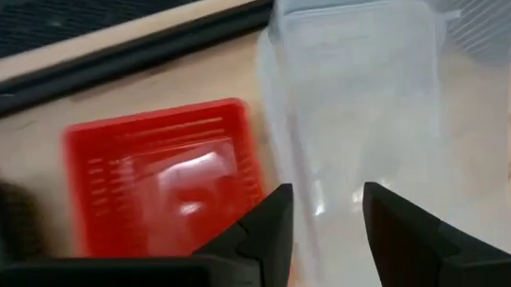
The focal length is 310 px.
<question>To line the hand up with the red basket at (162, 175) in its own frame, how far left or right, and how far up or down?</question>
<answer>Shift 124mm to the left and 54mm down.</answer>
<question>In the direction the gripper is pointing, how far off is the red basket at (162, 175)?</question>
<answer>Close to 130mm.</answer>
